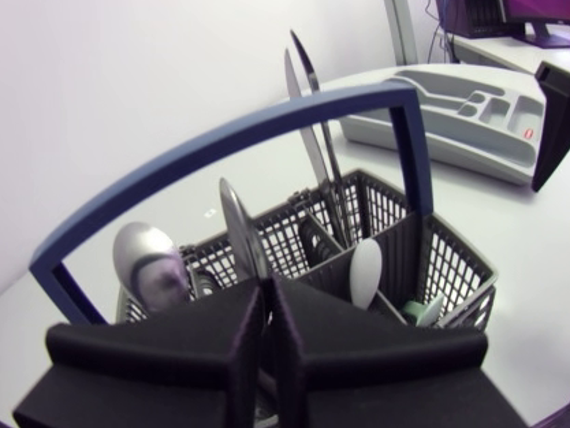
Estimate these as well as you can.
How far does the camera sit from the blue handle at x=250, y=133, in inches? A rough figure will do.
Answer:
4 in
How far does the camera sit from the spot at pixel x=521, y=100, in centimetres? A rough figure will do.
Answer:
44 cm
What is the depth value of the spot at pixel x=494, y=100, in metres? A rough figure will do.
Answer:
0.44 m
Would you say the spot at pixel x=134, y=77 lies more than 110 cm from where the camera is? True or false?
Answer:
False
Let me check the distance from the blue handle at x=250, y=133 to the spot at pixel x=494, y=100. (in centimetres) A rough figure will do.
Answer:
54 cm
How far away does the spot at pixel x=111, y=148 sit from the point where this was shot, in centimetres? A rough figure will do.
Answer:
59 cm
